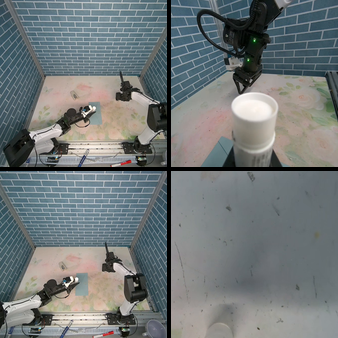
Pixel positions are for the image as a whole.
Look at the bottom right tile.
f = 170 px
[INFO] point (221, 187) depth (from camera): 165 mm
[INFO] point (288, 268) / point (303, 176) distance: 77 mm
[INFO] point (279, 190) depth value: 172 mm
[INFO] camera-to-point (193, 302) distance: 147 mm
